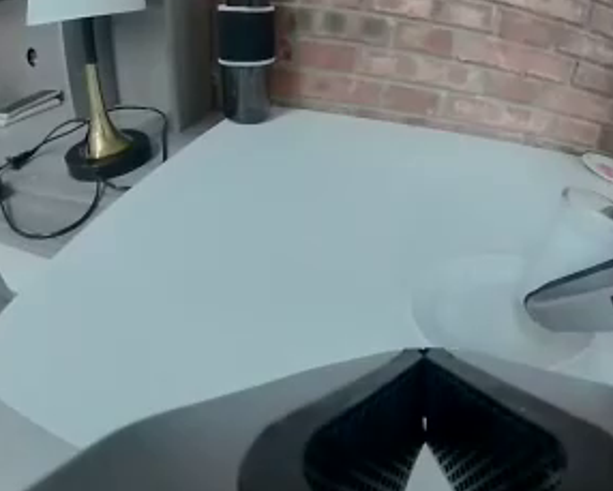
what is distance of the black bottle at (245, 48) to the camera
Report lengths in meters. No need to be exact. around 0.46 m
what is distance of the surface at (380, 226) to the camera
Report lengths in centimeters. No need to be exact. around 33 cm
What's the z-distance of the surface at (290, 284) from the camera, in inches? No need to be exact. around 11 in
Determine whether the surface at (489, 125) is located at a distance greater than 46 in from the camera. nope
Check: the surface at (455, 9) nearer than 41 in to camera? yep
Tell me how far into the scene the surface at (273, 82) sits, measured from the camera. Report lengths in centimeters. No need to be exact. around 60 cm
